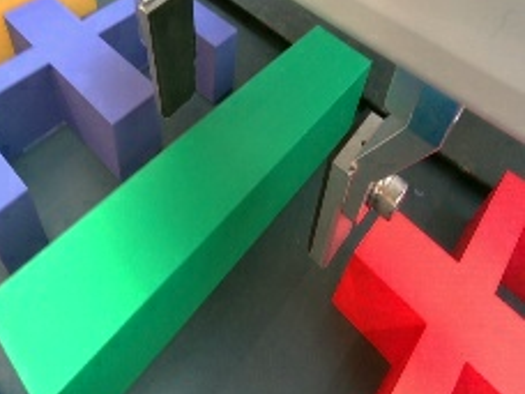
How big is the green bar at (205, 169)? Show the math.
Real span ≈ 19.4 cm
Edges: (23, 383), (323, 33)
Span in the image = √((323 − 23)² + (383 − 33)²) = 461 px
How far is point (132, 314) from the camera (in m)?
0.118
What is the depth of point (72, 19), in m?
0.205
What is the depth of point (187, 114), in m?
0.221
